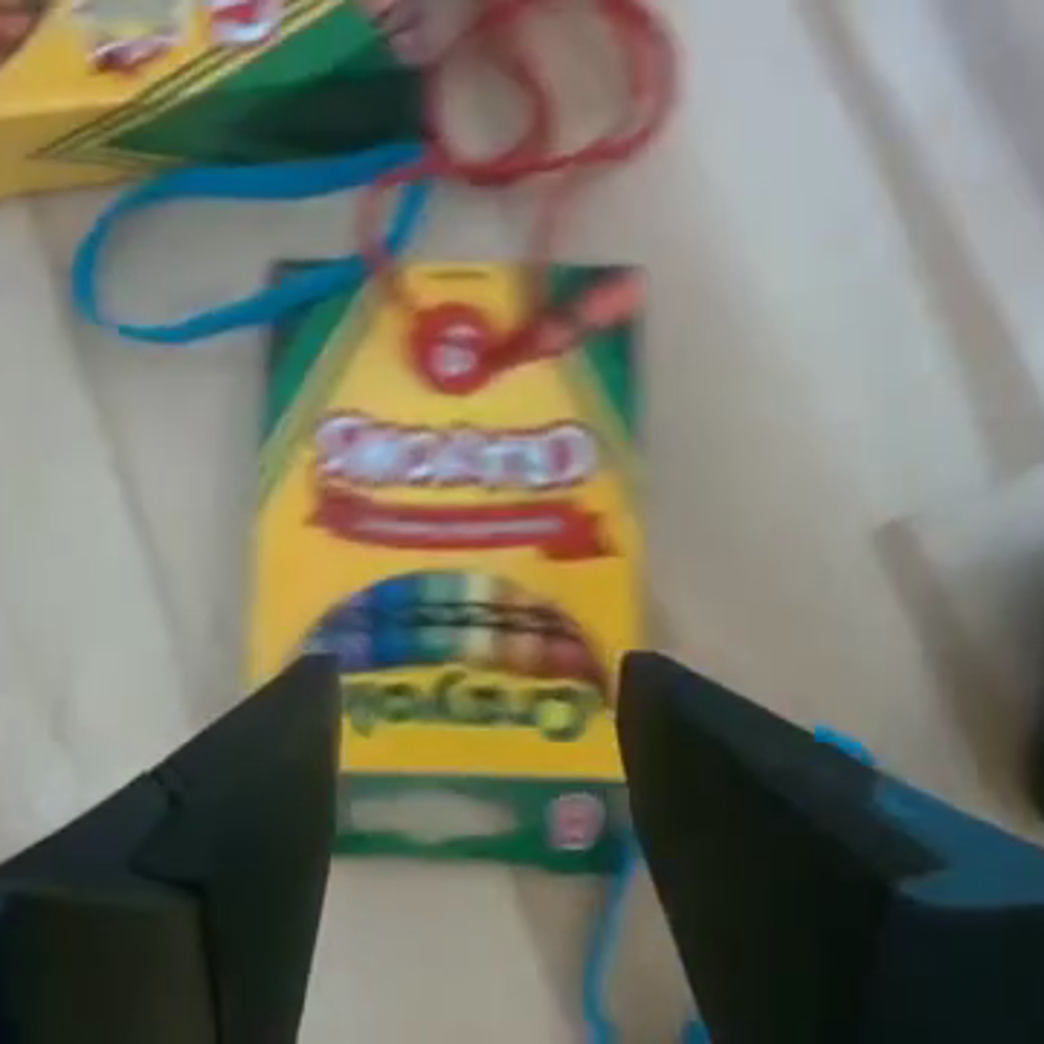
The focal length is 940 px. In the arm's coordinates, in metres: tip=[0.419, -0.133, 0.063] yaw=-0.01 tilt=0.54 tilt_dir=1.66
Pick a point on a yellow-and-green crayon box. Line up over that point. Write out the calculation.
Yellow-and-green crayon box: at (445, 491)
Where the gripper would land: (480, 701)
Error right in the image ≈ -0.006 m
Error up in the image ≈ 0.038 m
Image right, in the arm's axes = (cos(yaw), sin(yaw)) = (cos(-0.01), sin(-0.01)) = (1.000, -0.010)
Image up, in the arm's axes = (-sin(yaw), cos(yaw)) = (0.010, 1.000)
Move = error right * image right + error up * image up = -0.006 * (1.000, -0.010) + 0.038 * (0.010, 1.000) = (-0.006, 0.038) m
Target = tip + move = (0.419, -0.133) + (-0.006, 0.038) = (0.413, -0.095) m
Length of the move = sqrt((-0.006)^2 + 0.038^2) = 0.038 m
Already lined up (within 0.02 m)? 0.038 >= 0.02, so no
